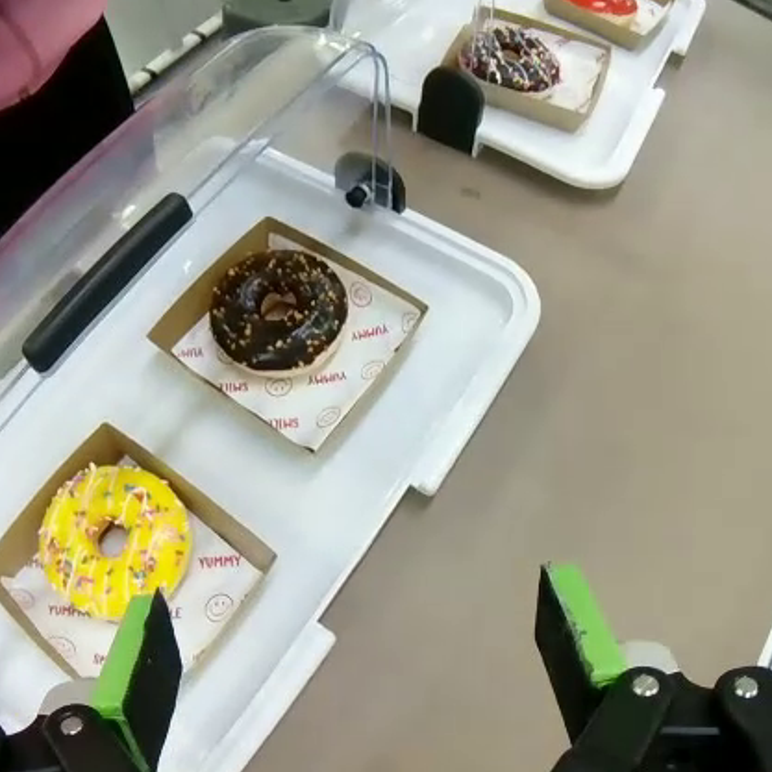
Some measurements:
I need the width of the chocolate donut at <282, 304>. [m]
0.092
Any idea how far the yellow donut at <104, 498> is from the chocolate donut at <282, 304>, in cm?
17.2
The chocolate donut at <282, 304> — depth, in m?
0.446
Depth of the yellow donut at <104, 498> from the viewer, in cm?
38.0
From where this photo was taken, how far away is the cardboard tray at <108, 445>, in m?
0.405
